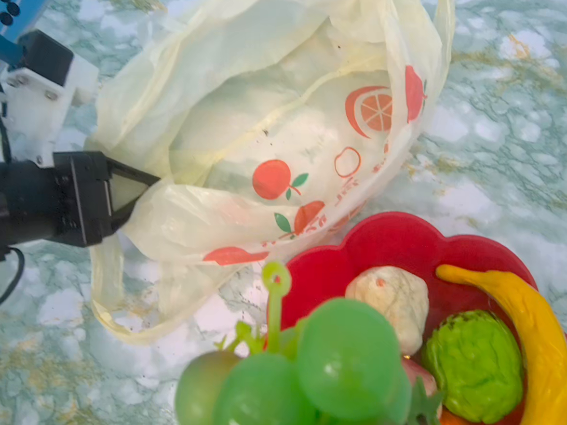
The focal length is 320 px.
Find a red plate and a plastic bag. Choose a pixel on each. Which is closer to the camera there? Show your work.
Red plate: at (395, 239), depth: about 28.5 cm
Plastic bag: at (267, 109), depth: about 38.1 cm
Compare the depths: 28.5 < 38.1
Answer: red plate
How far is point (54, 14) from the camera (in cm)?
46.3
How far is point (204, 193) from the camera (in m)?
0.297
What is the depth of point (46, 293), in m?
0.343
